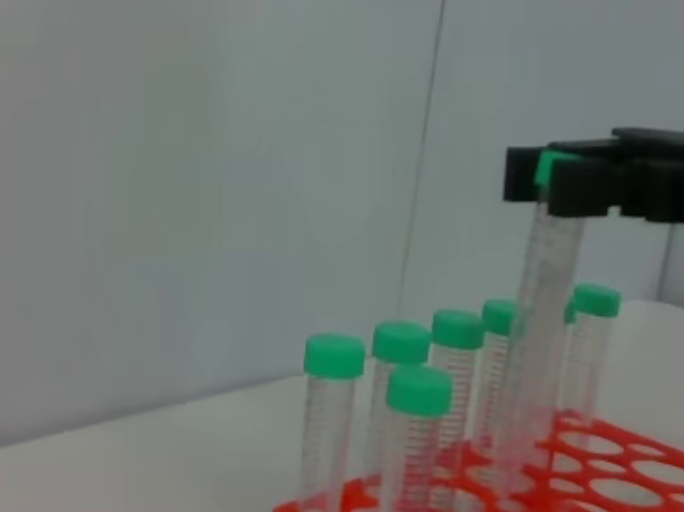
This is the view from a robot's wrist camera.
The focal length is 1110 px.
I'd like the distance from the camera to the point at (209,324). Measure in mm. Leave out the unit.
641
Looking at this photo, what's the depth of the point at (320,308) in mm? Leave out the unit.
708
Which one is closer to the lens, the point at (361,383) or the point at (96,308), in this image?
point at (96,308)
Which one is closer to the lens, the point at (251,258) or the point at (456,300), in this image?
point at (251,258)
Depth to the point at (13,308), please. Measure in mm. Leave out the unit.
543
